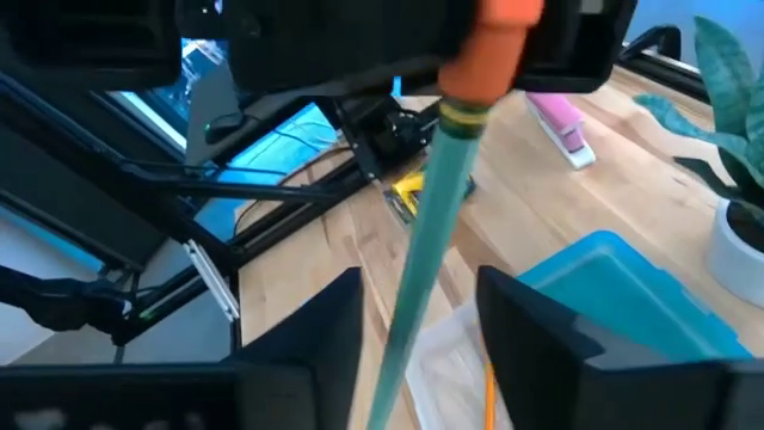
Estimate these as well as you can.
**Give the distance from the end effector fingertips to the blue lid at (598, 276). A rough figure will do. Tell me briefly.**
The distance separating the blue lid at (598, 276) from the fingertips is 38 centimeters.

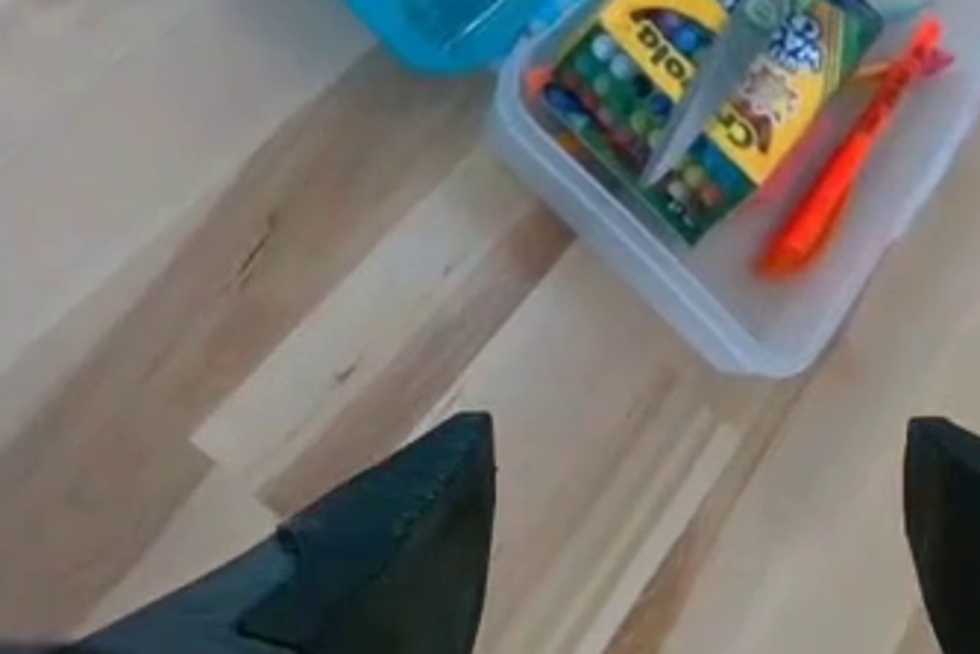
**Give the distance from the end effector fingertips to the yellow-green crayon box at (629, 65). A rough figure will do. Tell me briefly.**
The distance separating the yellow-green crayon box at (629, 65) from the fingertips is 20 centimeters.

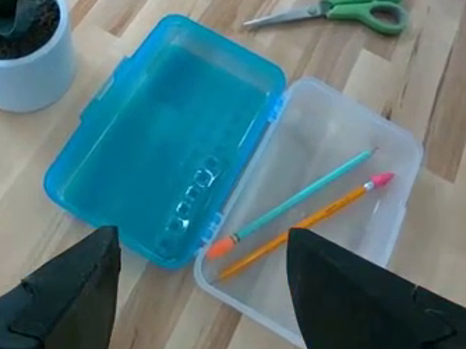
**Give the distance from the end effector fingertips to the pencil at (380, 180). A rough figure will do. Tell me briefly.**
The distance separating the pencil at (380, 180) from the fingertips is 35 centimeters.

